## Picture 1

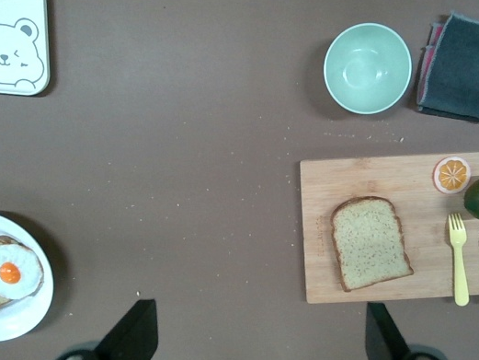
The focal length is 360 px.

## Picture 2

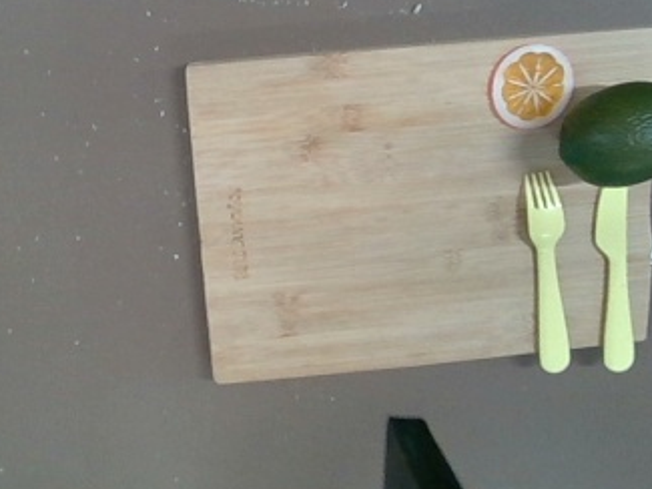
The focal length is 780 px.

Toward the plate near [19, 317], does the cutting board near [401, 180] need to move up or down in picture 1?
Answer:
down
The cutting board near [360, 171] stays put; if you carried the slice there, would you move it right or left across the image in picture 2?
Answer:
left
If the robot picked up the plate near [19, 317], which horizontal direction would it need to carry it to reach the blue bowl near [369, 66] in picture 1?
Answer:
right
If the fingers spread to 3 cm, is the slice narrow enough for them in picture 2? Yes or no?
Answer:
no
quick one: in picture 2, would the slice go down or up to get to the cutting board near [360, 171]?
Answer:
down
